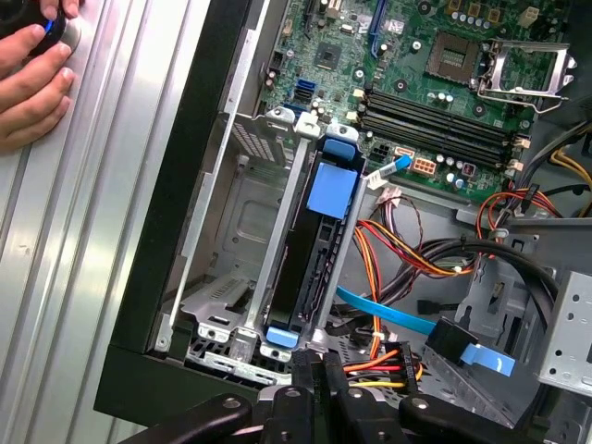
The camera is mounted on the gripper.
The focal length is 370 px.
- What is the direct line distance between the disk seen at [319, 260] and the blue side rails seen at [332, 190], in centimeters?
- 3.9 cm
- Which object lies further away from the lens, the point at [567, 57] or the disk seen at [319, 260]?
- The point at [567, 57]
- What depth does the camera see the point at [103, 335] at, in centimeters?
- 36.3 cm
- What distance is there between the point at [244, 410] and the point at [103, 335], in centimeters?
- 32.6 cm
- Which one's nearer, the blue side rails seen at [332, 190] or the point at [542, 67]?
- The blue side rails seen at [332, 190]
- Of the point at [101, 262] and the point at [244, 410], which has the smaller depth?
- The point at [244, 410]
